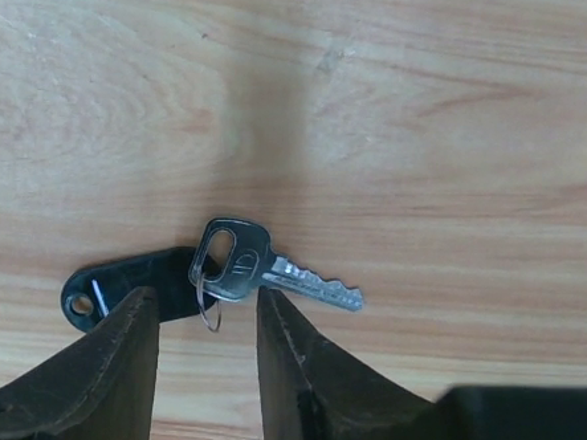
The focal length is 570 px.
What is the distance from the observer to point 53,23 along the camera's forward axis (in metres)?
0.136

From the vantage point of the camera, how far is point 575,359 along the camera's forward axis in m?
0.191

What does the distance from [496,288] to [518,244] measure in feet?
0.048

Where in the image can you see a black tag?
[117, 289]

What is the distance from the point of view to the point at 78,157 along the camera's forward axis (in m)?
0.150

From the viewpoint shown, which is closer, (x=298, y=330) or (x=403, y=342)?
(x=298, y=330)

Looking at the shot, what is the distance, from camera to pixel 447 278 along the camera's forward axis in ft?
0.576

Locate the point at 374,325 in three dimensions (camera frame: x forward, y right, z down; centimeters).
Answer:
(18.0, 2.4, 3.2)

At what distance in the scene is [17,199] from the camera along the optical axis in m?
0.152

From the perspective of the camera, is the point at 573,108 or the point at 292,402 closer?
the point at 292,402

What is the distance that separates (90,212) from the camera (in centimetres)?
15.6

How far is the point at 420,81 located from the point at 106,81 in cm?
8.1

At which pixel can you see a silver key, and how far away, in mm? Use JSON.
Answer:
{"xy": [274, 267], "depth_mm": 167}

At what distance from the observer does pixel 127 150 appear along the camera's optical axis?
150mm

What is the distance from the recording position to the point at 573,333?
18.7 centimetres

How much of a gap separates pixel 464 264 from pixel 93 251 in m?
0.108

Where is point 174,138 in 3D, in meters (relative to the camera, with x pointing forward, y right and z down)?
(0.151, -0.032, -0.022)

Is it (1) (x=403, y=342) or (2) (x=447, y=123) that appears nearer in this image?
(2) (x=447, y=123)
